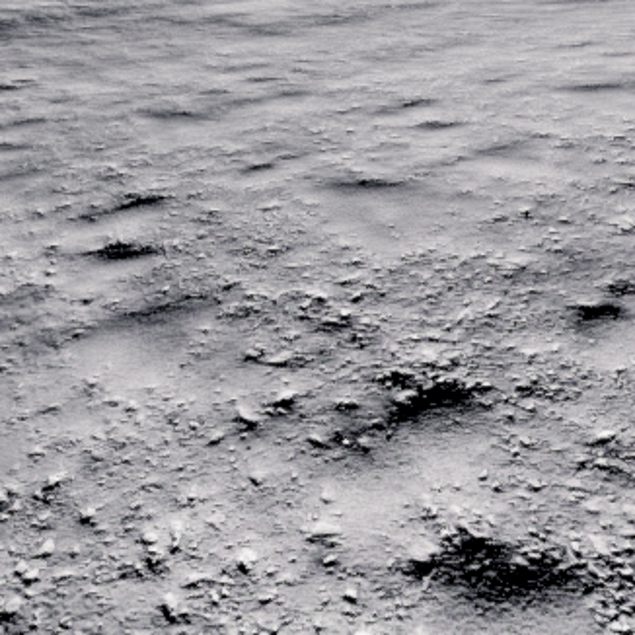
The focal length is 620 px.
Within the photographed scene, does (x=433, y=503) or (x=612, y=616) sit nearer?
(x=612, y=616)

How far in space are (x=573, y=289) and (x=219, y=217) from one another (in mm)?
3306

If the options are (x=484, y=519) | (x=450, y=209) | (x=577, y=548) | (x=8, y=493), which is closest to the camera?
(x=577, y=548)

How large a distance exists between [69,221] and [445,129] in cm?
437

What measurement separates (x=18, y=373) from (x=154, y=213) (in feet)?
7.78

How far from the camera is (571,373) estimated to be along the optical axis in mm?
3695

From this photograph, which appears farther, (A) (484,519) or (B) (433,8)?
(B) (433,8)

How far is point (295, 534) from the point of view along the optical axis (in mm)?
3114

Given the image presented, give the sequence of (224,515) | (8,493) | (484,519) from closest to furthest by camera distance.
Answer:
(484,519) → (224,515) → (8,493)

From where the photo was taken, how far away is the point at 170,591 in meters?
2.98

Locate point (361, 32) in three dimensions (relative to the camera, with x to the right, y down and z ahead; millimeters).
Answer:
(955, -6267, 12862)

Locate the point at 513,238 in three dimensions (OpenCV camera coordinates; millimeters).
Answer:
(1605, -667, 5009)

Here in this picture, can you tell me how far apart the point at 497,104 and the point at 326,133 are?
2327 millimetres

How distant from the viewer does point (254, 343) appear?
4.34 metres

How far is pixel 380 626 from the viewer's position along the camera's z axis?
2.71 metres

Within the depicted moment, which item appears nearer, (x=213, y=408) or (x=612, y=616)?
(x=612, y=616)

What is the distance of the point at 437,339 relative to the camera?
4.12m

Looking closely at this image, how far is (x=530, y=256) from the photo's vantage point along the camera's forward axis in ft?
15.7

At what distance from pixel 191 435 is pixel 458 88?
6.91 meters

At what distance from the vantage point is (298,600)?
2.85m

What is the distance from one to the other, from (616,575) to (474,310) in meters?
1.95

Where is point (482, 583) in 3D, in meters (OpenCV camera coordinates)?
(0.70, 1.09, 2.79)

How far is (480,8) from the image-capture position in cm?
1408
